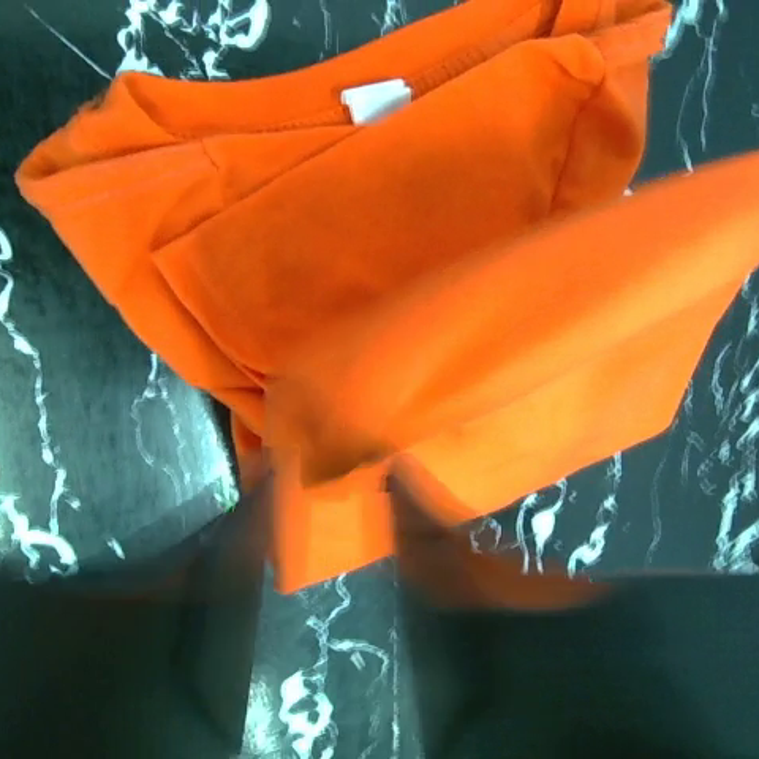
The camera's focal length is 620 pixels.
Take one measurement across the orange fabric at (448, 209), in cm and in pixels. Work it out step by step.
Actual size ≈ 20.7 cm
Edges: (370, 45), (572, 470)
Size in pixels = sqrt((572 - 370)^2 + (470 - 45)^2) = 471 px
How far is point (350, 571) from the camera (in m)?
0.30
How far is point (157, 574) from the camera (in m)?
0.08
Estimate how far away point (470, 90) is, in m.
0.24
